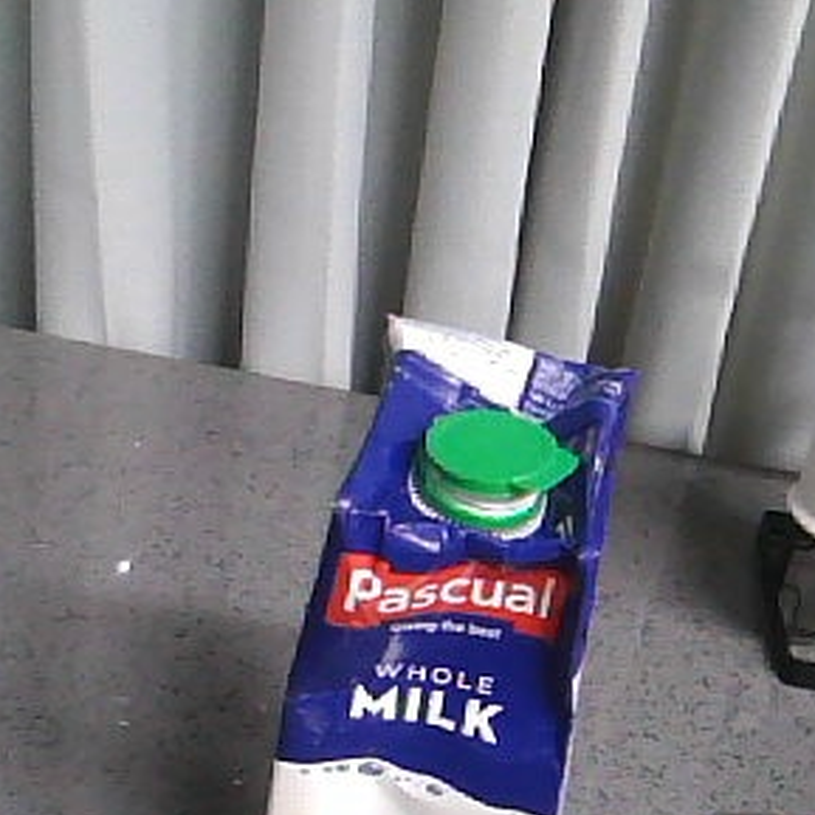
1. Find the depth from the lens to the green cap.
30.6cm
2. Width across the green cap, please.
3.0cm
